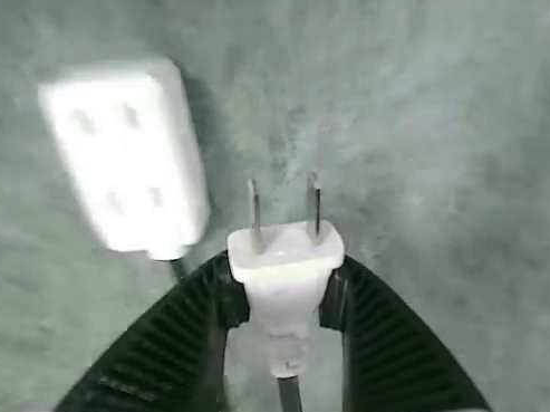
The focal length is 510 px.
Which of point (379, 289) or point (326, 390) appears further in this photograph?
point (326, 390)

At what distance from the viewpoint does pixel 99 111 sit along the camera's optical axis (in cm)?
14.1

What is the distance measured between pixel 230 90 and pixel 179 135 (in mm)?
21

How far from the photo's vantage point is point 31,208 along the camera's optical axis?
17.0 cm

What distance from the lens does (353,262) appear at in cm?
12.4

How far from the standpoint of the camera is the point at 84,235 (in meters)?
0.175

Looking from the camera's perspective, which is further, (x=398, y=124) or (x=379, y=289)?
(x=398, y=124)

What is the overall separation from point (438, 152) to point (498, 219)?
3.5 cm

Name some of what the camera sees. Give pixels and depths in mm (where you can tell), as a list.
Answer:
- two-prong plug (285, 256): 120 mm
- outlet socket (128, 154): 147 mm
- prongs (252, 210)

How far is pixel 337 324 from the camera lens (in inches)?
4.69

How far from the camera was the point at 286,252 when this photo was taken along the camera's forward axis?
12.1 cm

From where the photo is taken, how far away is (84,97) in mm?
140

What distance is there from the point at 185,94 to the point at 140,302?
8.0cm

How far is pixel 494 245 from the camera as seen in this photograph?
17.9 centimetres

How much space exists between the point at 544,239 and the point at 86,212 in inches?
6.26

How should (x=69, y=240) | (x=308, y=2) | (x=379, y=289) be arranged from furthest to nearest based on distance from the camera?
(x=69, y=240) > (x=308, y=2) > (x=379, y=289)

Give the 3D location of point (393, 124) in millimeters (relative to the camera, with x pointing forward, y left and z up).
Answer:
(158, -38, 26)

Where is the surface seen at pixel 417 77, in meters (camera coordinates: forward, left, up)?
(0.151, -0.044, 0.039)
